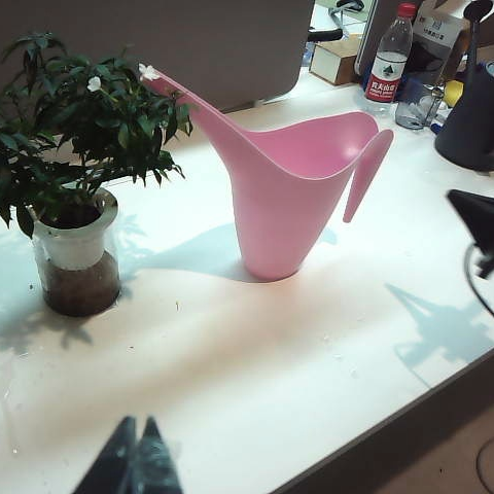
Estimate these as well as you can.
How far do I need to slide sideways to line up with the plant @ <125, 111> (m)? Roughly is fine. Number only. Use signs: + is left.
0.05
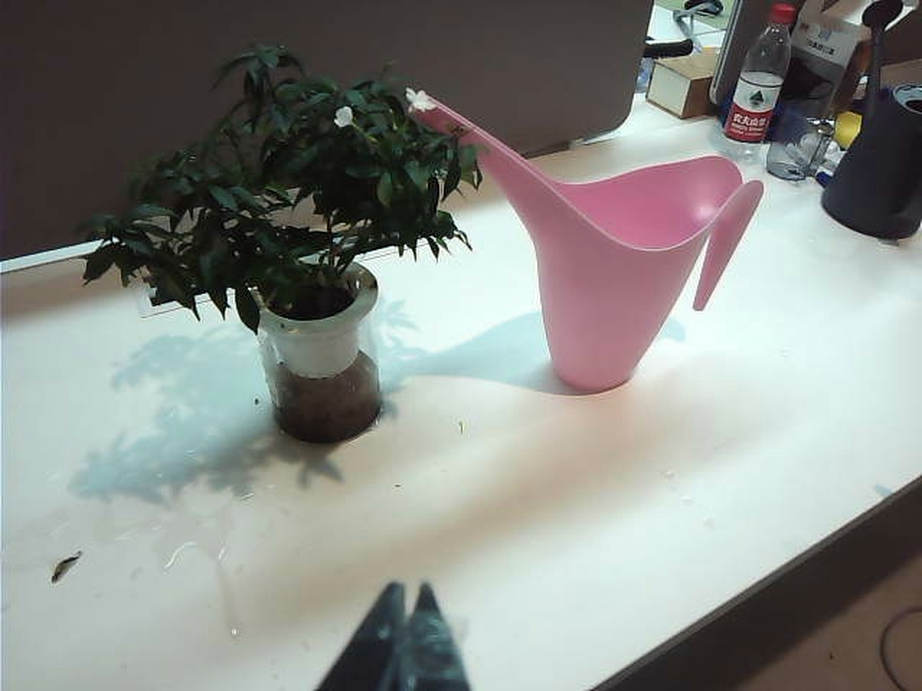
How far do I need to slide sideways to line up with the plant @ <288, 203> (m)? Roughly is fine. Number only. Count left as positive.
0.12
